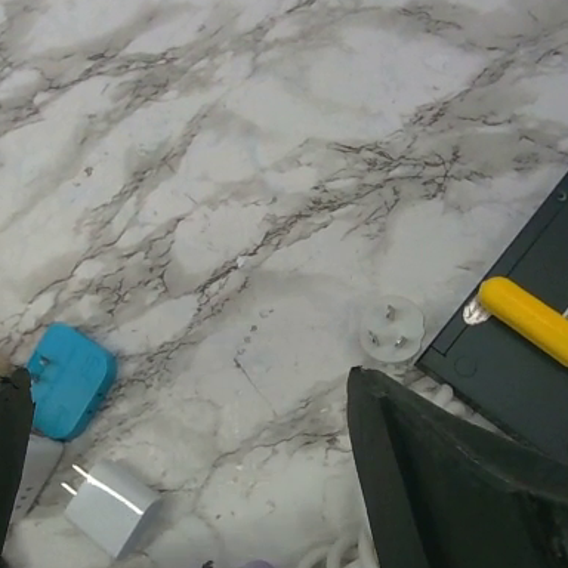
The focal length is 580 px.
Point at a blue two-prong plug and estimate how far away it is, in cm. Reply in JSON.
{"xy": [73, 372], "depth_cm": 36.8}
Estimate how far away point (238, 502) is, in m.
0.342
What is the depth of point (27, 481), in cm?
34.7
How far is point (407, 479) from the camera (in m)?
0.114
